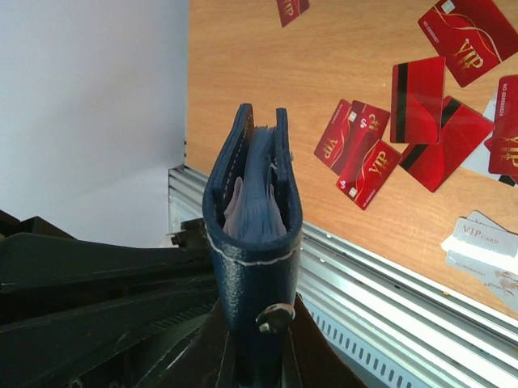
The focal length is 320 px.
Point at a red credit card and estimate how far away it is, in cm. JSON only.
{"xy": [418, 81], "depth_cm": 32.9}
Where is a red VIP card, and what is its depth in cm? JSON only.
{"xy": [380, 161], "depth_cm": 37.4}
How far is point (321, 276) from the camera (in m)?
0.47
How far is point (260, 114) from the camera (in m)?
0.52
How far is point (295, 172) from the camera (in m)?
0.48
